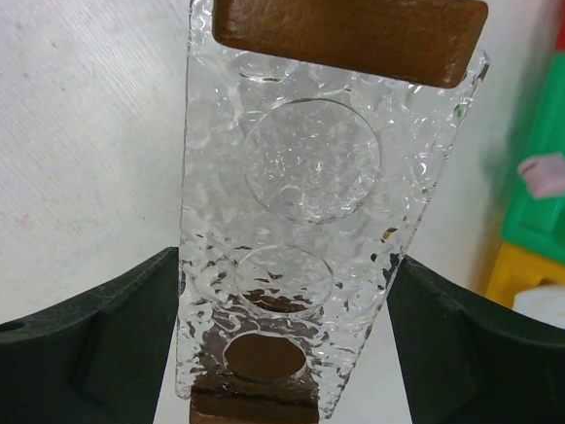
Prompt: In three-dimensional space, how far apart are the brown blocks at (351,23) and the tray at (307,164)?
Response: Around 0.039 metres

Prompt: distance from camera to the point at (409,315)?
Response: Around 0.118 metres

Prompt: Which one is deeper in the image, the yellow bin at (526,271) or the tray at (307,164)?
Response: The yellow bin

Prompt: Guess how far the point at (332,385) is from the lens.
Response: Around 0.171 metres

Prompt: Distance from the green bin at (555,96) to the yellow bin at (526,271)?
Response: Around 0.112 metres

